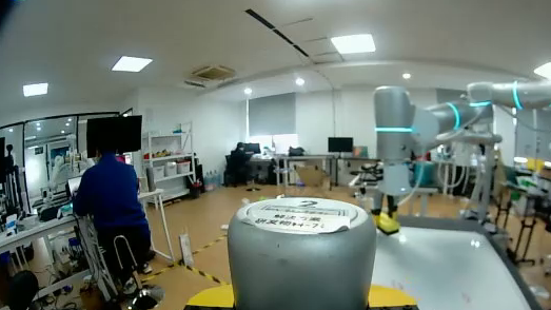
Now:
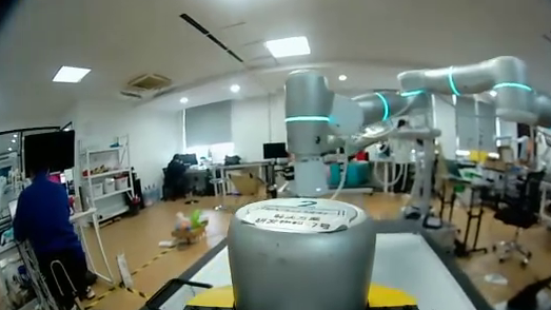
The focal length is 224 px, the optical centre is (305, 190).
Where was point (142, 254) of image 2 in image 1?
[203, 236]
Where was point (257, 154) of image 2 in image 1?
[321, 147]
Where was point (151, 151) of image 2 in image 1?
[213, 138]
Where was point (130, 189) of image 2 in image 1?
[191, 173]
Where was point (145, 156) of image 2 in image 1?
[208, 143]
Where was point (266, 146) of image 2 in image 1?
[330, 139]
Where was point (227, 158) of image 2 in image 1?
[290, 149]
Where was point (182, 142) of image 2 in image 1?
[245, 131]
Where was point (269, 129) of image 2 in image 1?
[333, 123]
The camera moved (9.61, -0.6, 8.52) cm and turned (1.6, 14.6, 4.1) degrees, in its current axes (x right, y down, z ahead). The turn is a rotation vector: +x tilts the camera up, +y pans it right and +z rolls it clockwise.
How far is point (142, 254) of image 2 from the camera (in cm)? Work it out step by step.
Same point in image 1: (203, 236)
Lens distortion: too large to triangulate
Estimated depth ≈ 207.1 cm
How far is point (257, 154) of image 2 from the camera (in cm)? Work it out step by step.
Same point in image 1: (321, 147)
Lens distortion: small
With the camera's turn undone = (321, 147) rotated by (-1.6, -14.6, -4.1) degrees = (261, 154)
Parallax in x = 261 − 257 = 4 px, too small to triangulate
Estimated depth ≈ 521.1 cm
